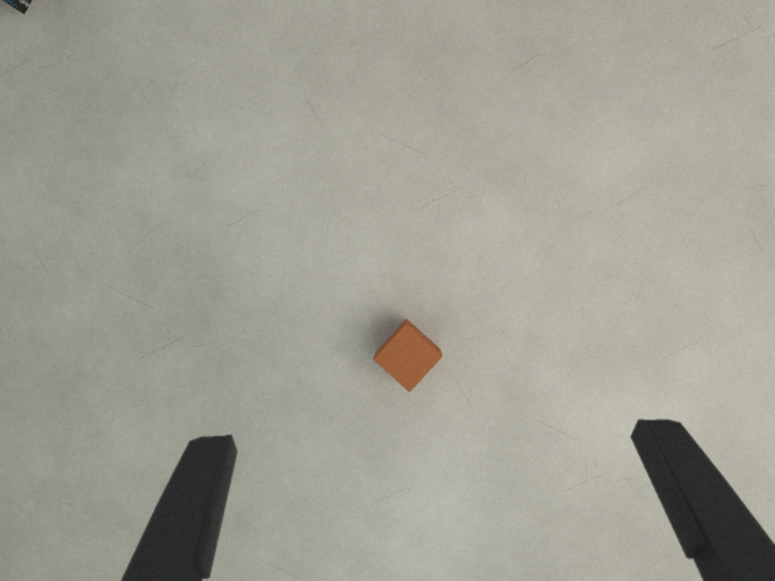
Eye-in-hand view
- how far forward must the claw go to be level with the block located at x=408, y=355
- 9.9 centimeters
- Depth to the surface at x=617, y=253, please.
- 24.8 centimeters
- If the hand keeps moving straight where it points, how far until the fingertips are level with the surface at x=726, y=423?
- 8.6 centimeters
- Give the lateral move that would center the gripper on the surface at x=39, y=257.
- 17.8 centimeters left
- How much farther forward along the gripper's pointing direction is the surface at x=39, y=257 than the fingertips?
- 15.5 centimeters
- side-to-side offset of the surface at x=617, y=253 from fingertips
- 10.4 centimeters right
